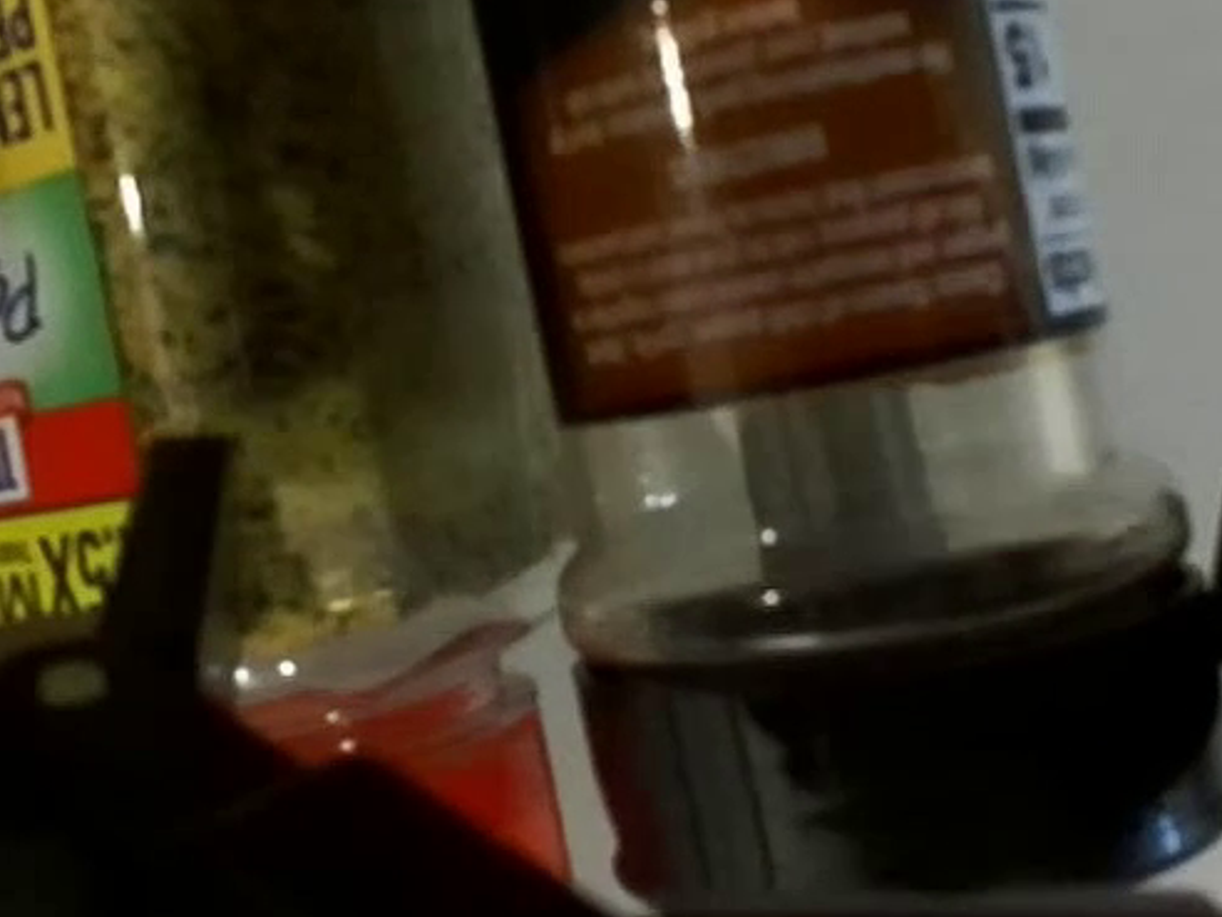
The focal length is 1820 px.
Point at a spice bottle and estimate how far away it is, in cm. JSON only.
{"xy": [873, 523], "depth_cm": 14.0}
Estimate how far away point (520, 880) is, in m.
0.091
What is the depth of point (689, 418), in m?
0.146
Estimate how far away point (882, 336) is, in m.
0.141
